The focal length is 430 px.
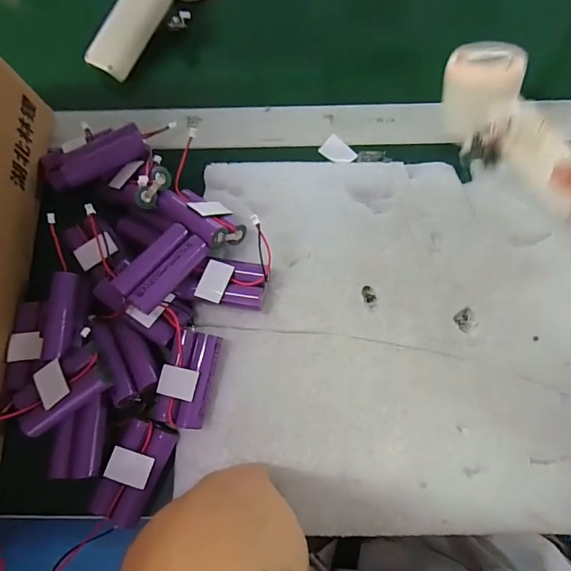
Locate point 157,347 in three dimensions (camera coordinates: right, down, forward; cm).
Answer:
(-9.4, 4.6, 32.7)

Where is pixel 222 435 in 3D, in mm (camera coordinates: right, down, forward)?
(-44, 108, 309)

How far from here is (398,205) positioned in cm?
34.4

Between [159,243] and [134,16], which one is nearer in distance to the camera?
[159,243]

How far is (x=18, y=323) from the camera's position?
342 mm

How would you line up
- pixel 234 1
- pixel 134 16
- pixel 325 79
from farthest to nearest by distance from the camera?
pixel 325 79 > pixel 234 1 > pixel 134 16

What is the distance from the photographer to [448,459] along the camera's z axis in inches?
11.06

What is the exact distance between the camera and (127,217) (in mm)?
365

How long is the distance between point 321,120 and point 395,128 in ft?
0.218

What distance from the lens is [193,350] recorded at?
1.028ft

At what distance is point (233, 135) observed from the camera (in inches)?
15.32

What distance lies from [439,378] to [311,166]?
203 millimetres

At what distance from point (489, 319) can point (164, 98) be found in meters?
0.387

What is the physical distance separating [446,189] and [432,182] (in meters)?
0.013

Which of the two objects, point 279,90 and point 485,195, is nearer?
point 485,195

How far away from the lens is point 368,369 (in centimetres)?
30.8

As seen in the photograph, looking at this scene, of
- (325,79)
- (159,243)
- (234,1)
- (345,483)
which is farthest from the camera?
(325,79)

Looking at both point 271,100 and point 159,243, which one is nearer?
point 159,243

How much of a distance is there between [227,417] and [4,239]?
0.216 metres

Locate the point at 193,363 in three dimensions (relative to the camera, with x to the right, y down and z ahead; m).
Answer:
(-0.064, 0.056, 0.310)

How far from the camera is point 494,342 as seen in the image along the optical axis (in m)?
0.306

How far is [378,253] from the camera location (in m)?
0.336

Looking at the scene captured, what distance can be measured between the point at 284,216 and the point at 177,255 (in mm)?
93
